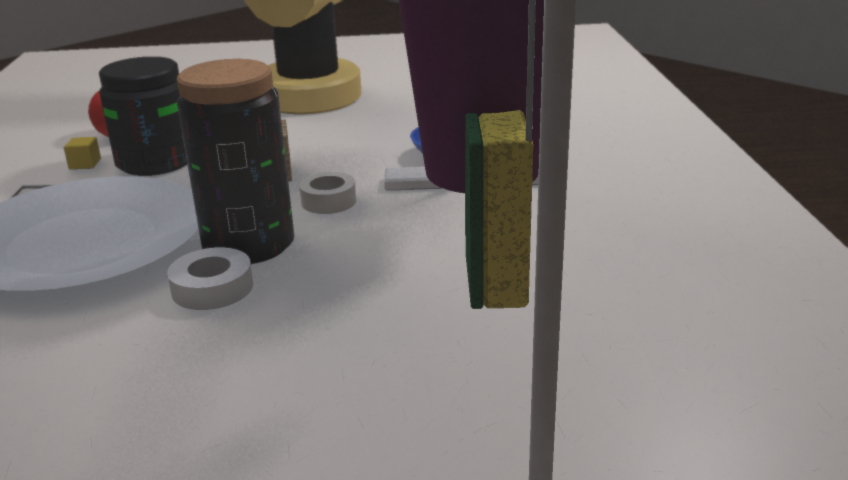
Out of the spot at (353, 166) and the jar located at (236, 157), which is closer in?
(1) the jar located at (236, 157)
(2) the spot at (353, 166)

(1)

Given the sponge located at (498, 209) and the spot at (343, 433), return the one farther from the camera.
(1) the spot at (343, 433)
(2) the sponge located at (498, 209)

(1)

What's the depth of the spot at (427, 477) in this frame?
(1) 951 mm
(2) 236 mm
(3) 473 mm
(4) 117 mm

(3)

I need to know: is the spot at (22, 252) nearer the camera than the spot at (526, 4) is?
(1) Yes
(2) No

(2)

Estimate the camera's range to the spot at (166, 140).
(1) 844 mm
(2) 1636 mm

(1)

